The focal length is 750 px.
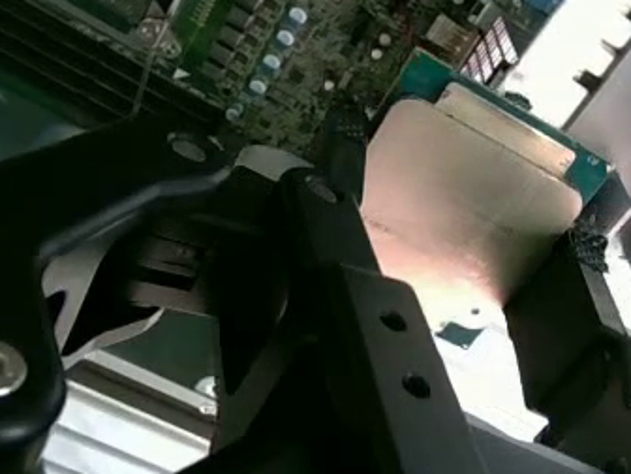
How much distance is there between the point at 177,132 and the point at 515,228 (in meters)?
0.068

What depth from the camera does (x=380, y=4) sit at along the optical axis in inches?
13.78

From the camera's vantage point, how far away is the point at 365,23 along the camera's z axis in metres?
0.349

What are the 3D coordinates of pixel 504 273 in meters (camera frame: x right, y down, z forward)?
(0.038, 0.007, 0.147)

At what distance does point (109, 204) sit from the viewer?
0.091 m

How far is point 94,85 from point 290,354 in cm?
32.5

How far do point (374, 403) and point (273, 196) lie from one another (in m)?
0.046

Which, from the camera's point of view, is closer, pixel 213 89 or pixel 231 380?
pixel 231 380

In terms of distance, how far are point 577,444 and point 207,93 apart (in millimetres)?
308

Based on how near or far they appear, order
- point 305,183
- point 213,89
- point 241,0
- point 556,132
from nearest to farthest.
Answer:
point 305,183 < point 556,132 < point 241,0 < point 213,89

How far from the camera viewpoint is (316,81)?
373mm

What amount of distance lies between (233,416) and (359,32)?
28.0 centimetres

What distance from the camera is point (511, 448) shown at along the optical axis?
0.084 meters

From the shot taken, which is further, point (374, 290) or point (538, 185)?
point (538, 185)

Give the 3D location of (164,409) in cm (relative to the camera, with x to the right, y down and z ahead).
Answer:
(-5.7, 6.6, 29.0)

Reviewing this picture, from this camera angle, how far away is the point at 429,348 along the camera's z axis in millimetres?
84

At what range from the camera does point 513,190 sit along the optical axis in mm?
140

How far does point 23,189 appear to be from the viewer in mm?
88

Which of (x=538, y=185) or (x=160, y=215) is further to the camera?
(x=538, y=185)

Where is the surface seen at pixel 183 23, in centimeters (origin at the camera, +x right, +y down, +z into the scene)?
(-6.2, -10.2, 36.6)

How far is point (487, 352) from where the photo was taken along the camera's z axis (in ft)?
1.558

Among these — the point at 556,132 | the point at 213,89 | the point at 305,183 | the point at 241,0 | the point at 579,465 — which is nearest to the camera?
the point at 579,465
